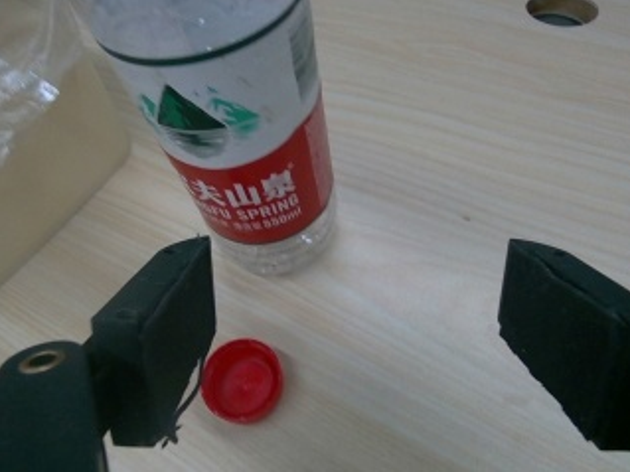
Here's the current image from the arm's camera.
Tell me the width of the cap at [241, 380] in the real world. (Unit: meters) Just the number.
0.034

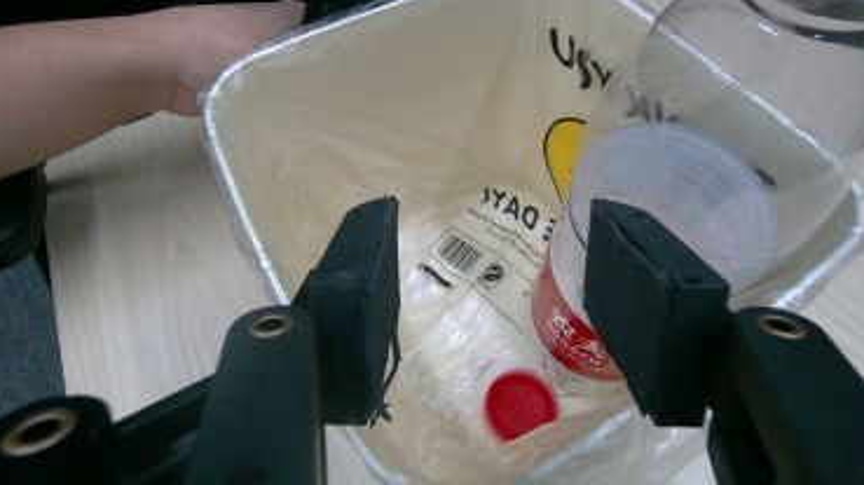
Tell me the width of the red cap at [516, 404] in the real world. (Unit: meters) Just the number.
0.031

